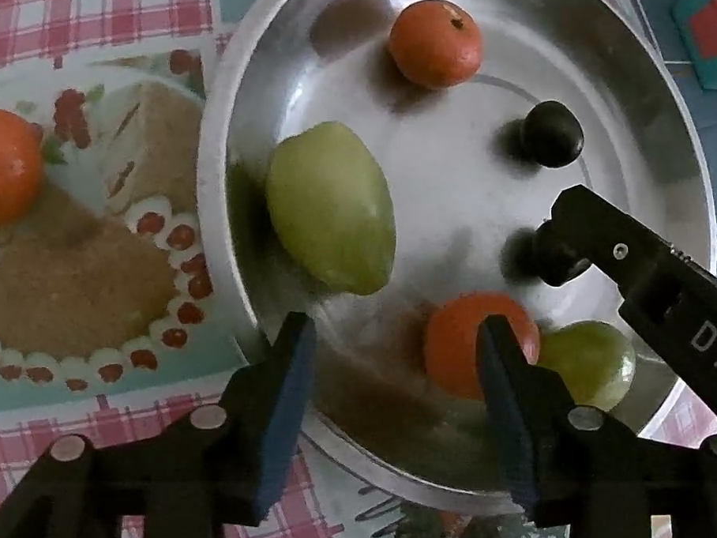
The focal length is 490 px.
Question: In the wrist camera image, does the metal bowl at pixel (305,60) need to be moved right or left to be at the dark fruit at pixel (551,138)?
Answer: right

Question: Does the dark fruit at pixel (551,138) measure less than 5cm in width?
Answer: yes

